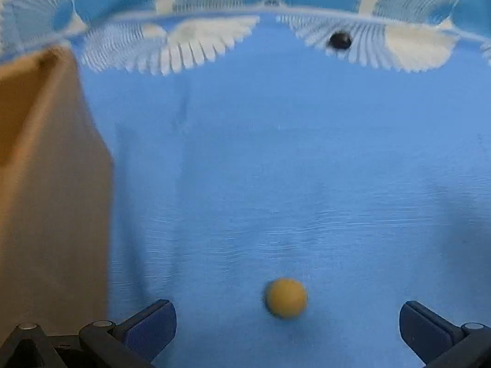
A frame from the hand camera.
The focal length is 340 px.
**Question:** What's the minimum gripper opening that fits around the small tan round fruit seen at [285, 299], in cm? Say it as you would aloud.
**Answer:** three centimetres

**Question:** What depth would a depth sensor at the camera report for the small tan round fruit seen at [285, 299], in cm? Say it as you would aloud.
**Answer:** twenty-two centimetres

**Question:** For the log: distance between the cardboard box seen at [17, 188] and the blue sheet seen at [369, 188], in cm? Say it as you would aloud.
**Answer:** twenty-six centimetres

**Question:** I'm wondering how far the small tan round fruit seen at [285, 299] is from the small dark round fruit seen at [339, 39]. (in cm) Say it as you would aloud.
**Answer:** thirty-four centimetres

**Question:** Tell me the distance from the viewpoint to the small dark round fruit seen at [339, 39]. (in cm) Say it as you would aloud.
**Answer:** forty centimetres

